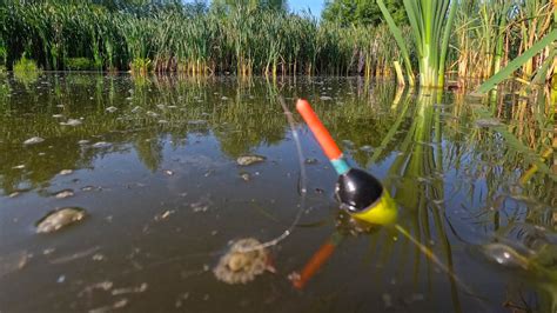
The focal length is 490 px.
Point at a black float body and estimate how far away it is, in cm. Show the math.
Position in the image: (357, 190)
Edge pixels: (335, 191), (382, 188)
Size in the image = sqrt((382 - 335)**2 + (191 - 188)**2) = 47 px
True size ~ 1.8 cm
Distance from the camera = focal length * true size / size in the image = 490 * 1.8 / 47 = 18.8 cm
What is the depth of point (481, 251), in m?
0.172
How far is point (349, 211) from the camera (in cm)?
19.5
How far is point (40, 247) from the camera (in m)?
0.174
